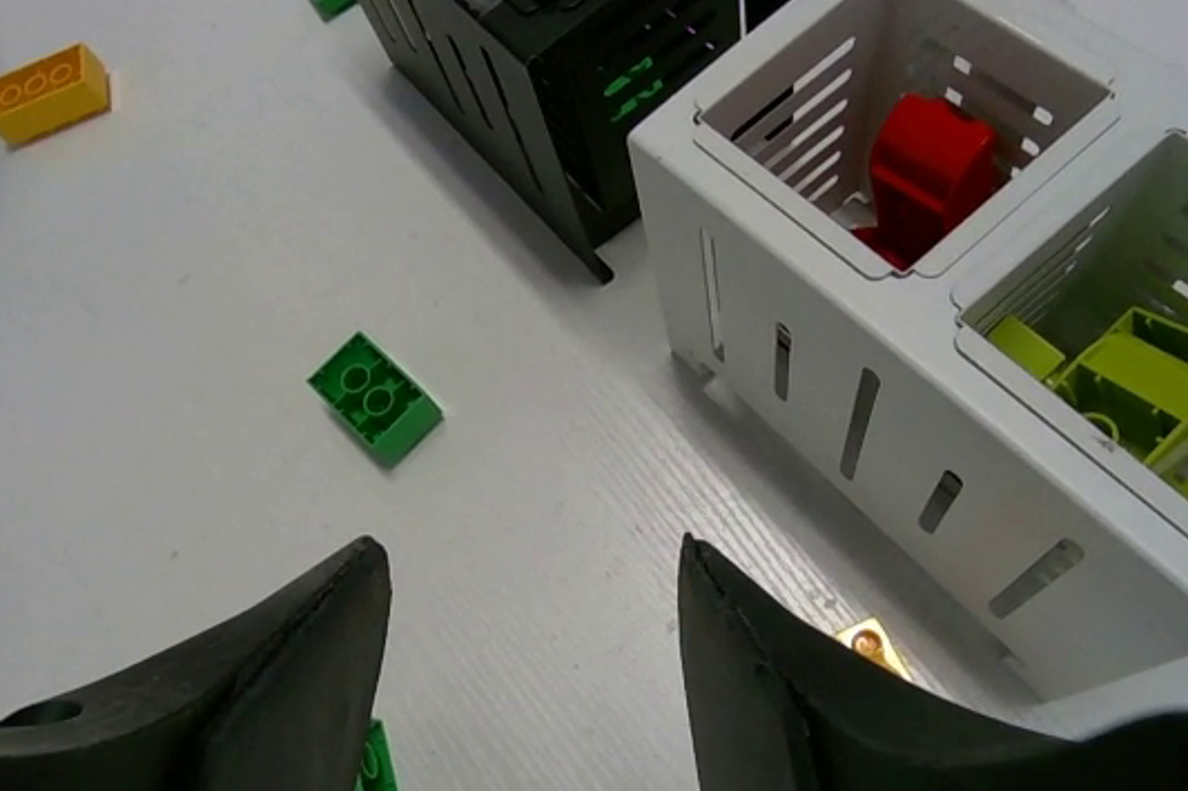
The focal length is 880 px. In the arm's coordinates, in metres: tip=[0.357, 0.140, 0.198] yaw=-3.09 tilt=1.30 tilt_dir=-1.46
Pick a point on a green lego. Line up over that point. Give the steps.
Green lego: pixel (373, 395)
Spot straight below the gripper: (650, 707)
Error right in the image ≈ -0.109 m
Error up in the image ≈ 0.125 m
Image right, in the arm's axes = (cos(yaw), sin(yaw)) = (cos(-3.09), sin(-3.09)) = (-0.999, -0.052)
Image up, in the arm's axes = (-sin(yaw), cos(yaw)) = (0.052, -0.999)
Move = error right × image right + error up × image up = -0.109 × (-0.999, -0.052) + 0.125 × (0.052, -0.999) = (0.115, -0.119) m
Target = tip + move = (0.357, 0.140) + (0.115, -0.119) = (0.472, 0.021) m
Distance to move = √(0.115² + (-0.119)²) = 0.165 m
Lined up already (within 0.02 m)? 0.165 ≥ 0.02, so no
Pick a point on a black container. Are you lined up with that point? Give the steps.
Black container: pixel (547, 27)
Spot straight below the gripper: (650, 707)
Error right in the image ≈ -0.011 m
Error up in the image ≈ 0.184 m
Image right, in the arm's axes = (cos(yaw), sin(yaw)) = (cos(-3.09), sin(-3.09)) = (-0.999, -0.052)
Image up, in the arm's axes = (-sin(yaw), cos(yaw)) = (0.052, -0.999)
Move = error right × image right + error up × image up = -0.011 × (-0.999, -0.052) + 0.184 × (0.052, -0.999) = (0.021, -0.183) m
Target = tip + move = (0.357, 0.140) + (0.021, -0.183) = (0.378, -0.043) m
Distance to move = √(0.021² + (-0.183)²) = 0.184 m
Lined up (within 0.02 m)? 0.184 ≥ 0.02, so no
